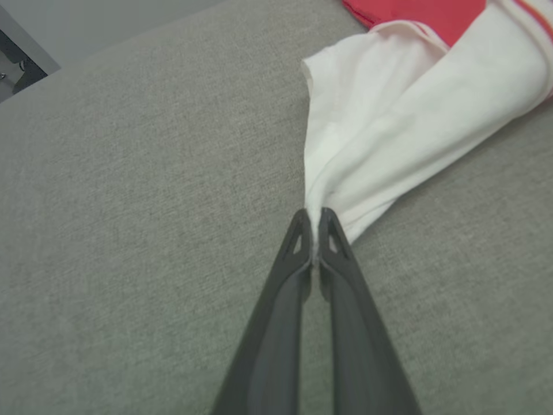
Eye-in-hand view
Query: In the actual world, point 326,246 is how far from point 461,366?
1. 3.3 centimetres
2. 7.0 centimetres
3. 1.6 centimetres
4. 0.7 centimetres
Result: 2. 7.0 centimetres
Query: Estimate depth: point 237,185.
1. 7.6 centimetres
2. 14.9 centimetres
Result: 2. 14.9 centimetres
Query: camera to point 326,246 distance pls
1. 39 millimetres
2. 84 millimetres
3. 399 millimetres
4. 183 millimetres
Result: 2. 84 millimetres
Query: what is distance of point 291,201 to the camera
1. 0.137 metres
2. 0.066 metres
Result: 1. 0.137 metres
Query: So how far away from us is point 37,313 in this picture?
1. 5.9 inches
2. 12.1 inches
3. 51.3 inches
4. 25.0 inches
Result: 1. 5.9 inches
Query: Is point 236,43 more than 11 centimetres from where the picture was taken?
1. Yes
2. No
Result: 1. Yes
